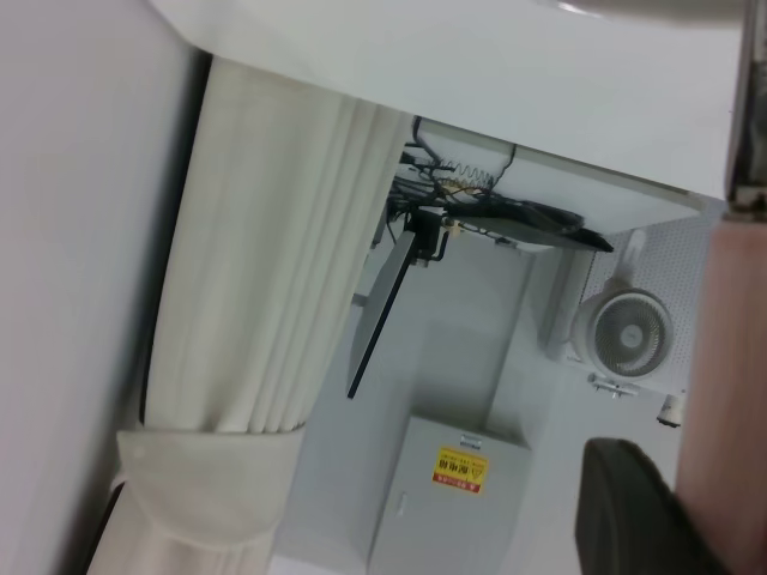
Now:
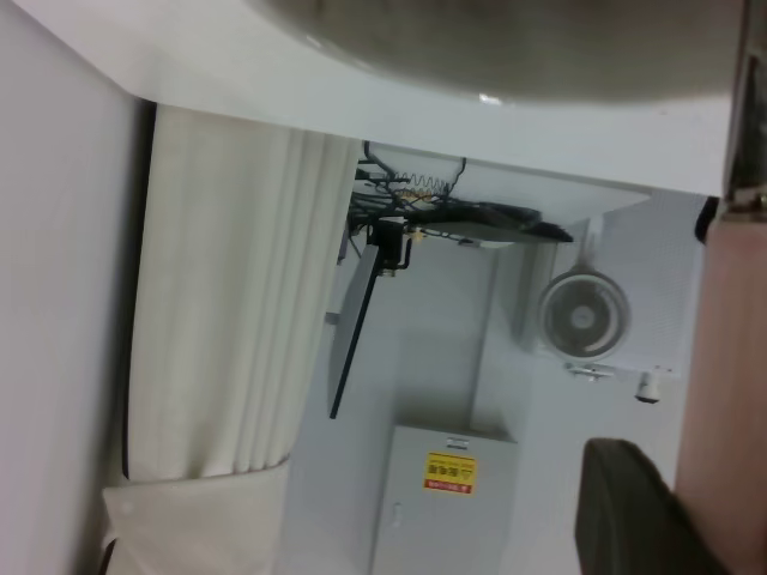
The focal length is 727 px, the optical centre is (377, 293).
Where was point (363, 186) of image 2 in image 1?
[407, 170]
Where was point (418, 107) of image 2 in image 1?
[475, 83]
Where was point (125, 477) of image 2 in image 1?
[140, 422]
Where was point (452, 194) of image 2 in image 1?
[495, 189]
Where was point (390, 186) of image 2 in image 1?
[433, 173]
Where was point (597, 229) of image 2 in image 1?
[639, 243]
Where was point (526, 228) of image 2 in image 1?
[567, 232]
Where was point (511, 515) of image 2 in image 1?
[515, 520]
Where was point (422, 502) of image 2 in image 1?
[428, 495]
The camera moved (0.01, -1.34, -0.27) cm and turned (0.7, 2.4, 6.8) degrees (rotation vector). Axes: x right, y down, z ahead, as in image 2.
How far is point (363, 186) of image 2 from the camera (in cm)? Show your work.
Same point in image 1: (407, 170)
Lens distortion: small
Corrected for the turn = (407, 170) rotated by (-0.7, -2.4, -6.8) degrees = (362, 178)
Disparity in y = 178 - 186 = -8 px, too small to triangulate
Depth ≈ 138.8 cm
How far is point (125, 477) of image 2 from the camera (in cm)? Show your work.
Same point in image 1: (140, 422)
Lens distortion: small
Corrected for the turn = (140, 422) rotated by (-0.7, -2.4, -6.8) degrees = (123, 463)
Disparity in y = 463 - 477 = -14 px
Pixels from centre = 463 - 293 = 170 px
Depth = (focal length × move down - pixels from centre × move ahead) / disparity = (727 × (-1.34) - 170 × (-0.27)) / (-14) = (-974.18 - (-45.9)) / (-14) = -928.28 / (-14) = 66.3 cm
